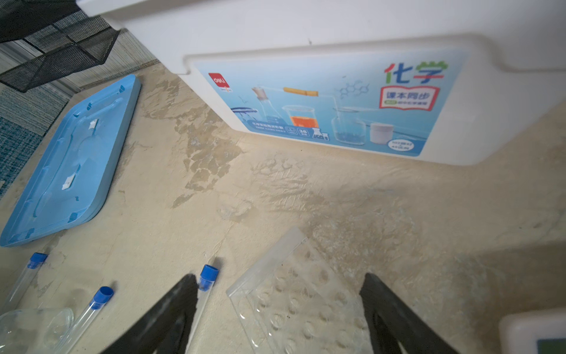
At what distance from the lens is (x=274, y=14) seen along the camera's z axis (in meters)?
0.101

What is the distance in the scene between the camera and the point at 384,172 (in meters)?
0.190

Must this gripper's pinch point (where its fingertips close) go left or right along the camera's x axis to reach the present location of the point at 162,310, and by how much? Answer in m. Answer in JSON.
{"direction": "left", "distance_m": 0.041}

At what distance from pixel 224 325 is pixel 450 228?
20.8 centimetres

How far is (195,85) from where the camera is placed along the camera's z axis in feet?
0.664

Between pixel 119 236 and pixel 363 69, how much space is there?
34.8 cm

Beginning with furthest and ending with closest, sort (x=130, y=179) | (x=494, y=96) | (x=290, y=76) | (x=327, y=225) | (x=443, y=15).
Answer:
(x=130, y=179) > (x=327, y=225) > (x=290, y=76) > (x=494, y=96) > (x=443, y=15)

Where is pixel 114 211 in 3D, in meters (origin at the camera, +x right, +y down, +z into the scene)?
(-0.255, 0.054, 0.306)

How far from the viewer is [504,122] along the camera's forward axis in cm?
11.2

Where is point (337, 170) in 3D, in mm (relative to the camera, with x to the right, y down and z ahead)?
(60, -4, 208)

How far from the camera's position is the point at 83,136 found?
0.442 metres

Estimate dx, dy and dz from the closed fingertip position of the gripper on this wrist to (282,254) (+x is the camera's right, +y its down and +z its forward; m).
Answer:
(0.004, 0.021, 0.098)

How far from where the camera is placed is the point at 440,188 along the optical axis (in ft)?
0.554

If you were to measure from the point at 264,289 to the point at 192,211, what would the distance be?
0.425 ft

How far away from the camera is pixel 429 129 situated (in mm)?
136

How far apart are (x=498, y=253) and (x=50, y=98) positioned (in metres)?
1.022

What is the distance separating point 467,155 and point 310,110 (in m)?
0.122

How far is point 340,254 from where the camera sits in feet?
0.572

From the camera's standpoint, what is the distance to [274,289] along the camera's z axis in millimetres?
181

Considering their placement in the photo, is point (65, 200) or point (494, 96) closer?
point (494, 96)

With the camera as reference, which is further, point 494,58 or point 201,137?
point 201,137

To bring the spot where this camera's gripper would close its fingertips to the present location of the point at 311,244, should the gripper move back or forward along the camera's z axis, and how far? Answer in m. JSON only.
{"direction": "forward", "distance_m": 0.092}

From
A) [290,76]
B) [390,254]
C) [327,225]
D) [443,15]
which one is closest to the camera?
[443,15]

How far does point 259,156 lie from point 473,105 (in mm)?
195

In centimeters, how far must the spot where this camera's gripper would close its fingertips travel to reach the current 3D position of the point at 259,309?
10.7

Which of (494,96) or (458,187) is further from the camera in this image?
(458,187)

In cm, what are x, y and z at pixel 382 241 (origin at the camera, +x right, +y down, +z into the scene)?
(8.6, 5.3, 16.8)
